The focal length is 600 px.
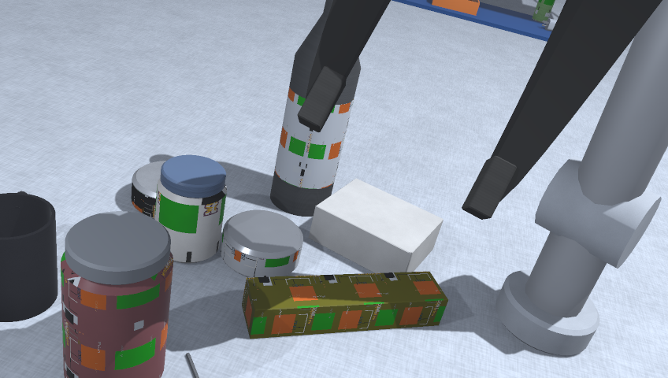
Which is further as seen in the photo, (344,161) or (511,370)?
(344,161)

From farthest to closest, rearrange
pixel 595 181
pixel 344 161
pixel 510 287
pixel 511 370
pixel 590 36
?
pixel 344 161
pixel 510 287
pixel 511 370
pixel 595 181
pixel 590 36

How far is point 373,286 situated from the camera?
583 mm

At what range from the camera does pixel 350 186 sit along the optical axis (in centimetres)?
72.5

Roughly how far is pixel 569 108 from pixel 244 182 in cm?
59.1

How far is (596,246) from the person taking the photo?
1.794 ft

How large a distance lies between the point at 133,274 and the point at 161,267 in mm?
23

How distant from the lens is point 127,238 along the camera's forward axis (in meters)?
0.41

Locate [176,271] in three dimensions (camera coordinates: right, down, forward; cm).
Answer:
(-15.7, 8.2, 59.8)

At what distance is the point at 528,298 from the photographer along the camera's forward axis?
620mm

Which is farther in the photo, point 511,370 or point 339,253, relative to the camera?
point 339,253

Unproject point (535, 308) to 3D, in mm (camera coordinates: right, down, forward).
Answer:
(205, 121, 607)

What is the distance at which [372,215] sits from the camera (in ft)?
2.22

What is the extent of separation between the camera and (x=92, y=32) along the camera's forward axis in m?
1.13

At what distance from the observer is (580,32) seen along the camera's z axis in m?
0.21

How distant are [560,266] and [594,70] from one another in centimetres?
40.6

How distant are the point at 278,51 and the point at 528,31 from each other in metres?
1.01

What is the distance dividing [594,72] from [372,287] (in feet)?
1.29

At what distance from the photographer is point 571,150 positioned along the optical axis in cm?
111.3

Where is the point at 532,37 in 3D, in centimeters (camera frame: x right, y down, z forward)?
(63.2, -48.2, 189.6)

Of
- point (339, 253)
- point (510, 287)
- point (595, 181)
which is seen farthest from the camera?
point (339, 253)

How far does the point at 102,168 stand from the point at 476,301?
0.47m
